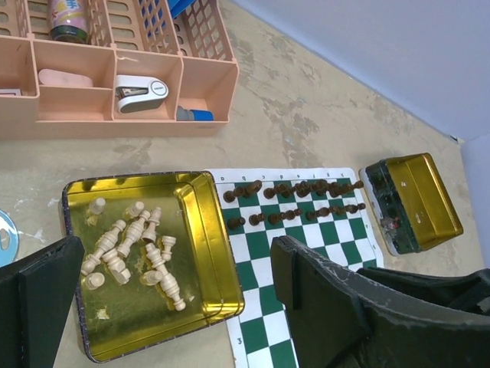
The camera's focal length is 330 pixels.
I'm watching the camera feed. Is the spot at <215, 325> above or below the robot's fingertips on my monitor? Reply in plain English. In the photo, the spot at <215, 325> is below the robot's fingertips.
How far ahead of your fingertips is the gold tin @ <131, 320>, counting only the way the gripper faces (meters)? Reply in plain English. Depth-wise, along the approach, the gold tin @ <131, 320> lies in front of the fingers by 0.050 meters.
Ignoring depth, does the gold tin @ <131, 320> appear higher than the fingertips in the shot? No.
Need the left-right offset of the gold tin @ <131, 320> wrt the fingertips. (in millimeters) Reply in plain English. The side offset from the fingertips to the gold tin @ <131, 320> works out to 63 millimeters left.
